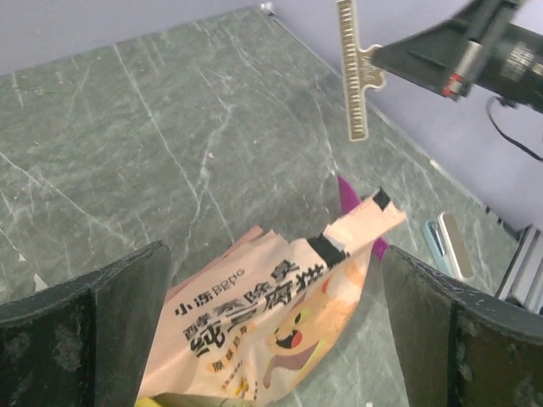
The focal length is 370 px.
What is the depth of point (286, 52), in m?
0.72
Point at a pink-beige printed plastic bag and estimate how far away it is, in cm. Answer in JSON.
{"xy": [260, 313], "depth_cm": 28.7}
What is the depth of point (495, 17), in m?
0.30
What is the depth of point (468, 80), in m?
0.32
